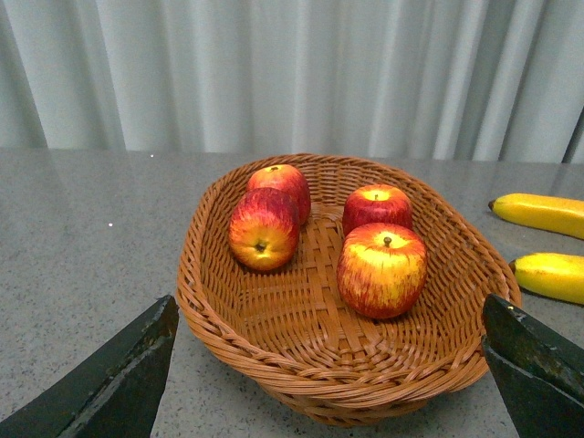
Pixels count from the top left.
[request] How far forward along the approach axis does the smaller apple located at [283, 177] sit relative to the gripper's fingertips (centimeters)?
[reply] 27.1 centimeters
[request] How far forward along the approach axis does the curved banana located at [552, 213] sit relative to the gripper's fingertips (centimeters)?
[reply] 30.1 centimeters
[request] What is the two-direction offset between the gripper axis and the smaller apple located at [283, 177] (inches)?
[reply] left 0.7 inches, down 3.0 inches
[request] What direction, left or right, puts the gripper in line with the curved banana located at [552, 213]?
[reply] right
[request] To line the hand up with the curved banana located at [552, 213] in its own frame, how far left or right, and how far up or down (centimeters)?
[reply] right 30.3 centimeters, down 13.5 centimeters
